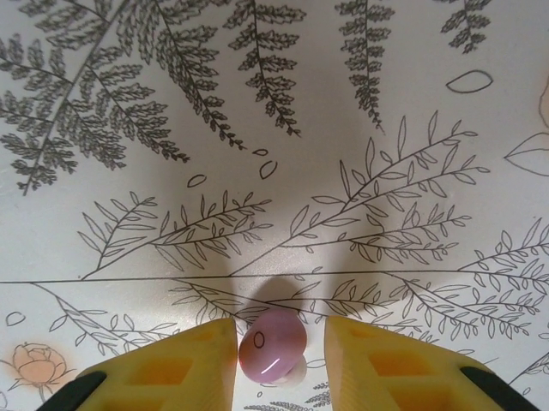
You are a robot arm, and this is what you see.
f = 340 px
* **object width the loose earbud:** 0.021 meters.
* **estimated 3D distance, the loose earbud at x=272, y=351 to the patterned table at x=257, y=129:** 0.058 meters.
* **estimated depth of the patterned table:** 0.073 meters.
